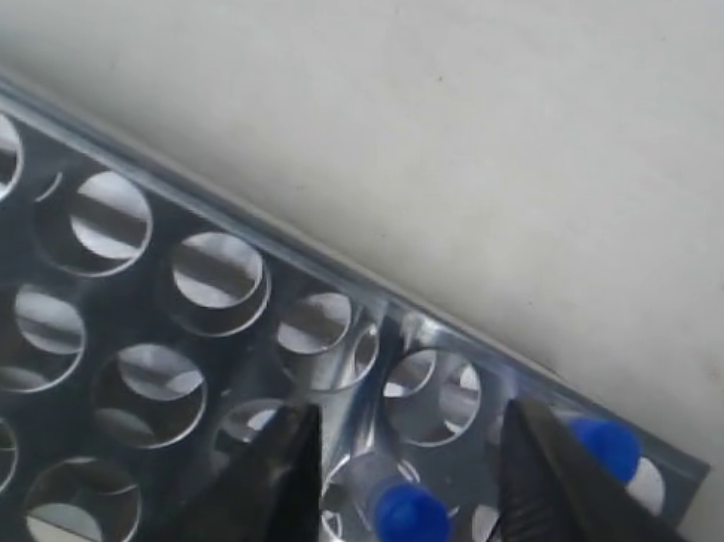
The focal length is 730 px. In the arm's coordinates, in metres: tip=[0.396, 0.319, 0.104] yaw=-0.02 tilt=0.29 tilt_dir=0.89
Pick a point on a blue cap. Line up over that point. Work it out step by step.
Blue cap: at (411, 520)
Where the gripper would land: (381, 386)
Error right in the picture ≈ 0.000 m
Error up in the picture ≈ -0.012 m
Picture right, in the arm's axes = (cos(yaw), sin(yaw)) = (cos(-0.02), sin(-0.02)) = (1.000, -0.020)
Picture up, in the arm's axes = (-sin(yaw), cos(yaw)) = (0.020, 1.000)
Move = error right × picture right + error up × picture up = 0.000 × (1.000, -0.020) + (-0.012) × (0.020, 1.000) = (0.000, -0.012) m
New position = tip + move = (0.396, 0.319) + (0.000, -0.012) = (0.396, 0.307) m
Distance to move = √(0.000² + (-0.012)²) = 0.012 m
Lined up before moving (within 0.02 m)? 0.012 < 0.02, so yes
